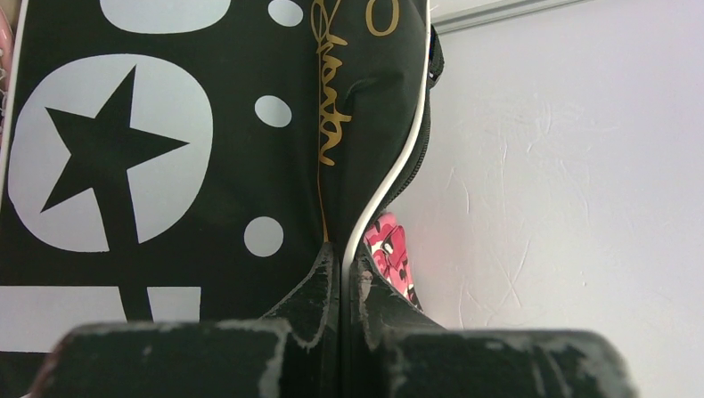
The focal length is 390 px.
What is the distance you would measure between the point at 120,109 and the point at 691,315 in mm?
871

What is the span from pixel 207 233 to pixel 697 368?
85.1cm

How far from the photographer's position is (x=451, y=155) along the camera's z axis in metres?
0.804

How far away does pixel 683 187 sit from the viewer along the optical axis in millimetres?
647

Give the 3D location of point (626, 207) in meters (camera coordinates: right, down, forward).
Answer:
(0.492, 0.014, 0.683)

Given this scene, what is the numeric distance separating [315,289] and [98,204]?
0.154m

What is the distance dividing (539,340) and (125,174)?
0.211 meters

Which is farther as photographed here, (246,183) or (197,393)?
(246,183)

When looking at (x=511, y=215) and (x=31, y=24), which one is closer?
(x=31, y=24)

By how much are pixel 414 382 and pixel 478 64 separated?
32.68 inches

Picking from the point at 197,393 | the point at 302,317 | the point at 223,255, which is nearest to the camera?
the point at 197,393

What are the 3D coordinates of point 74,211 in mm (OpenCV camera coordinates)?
(-139, 6, 191)

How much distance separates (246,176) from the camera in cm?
19.5

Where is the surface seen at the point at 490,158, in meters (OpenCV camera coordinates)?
(0.278, -0.082, 0.772)

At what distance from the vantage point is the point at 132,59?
0.207m

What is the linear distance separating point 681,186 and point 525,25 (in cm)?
39.5

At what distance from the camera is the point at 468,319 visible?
2.660 ft

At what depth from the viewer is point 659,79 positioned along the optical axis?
25.68 inches

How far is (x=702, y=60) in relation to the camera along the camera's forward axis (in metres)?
0.628

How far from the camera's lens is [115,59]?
0.207 m

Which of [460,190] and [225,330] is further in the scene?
[460,190]

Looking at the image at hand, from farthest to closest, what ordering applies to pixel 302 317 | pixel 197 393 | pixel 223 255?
pixel 223 255 > pixel 302 317 > pixel 197 393

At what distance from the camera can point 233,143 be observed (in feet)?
0.654
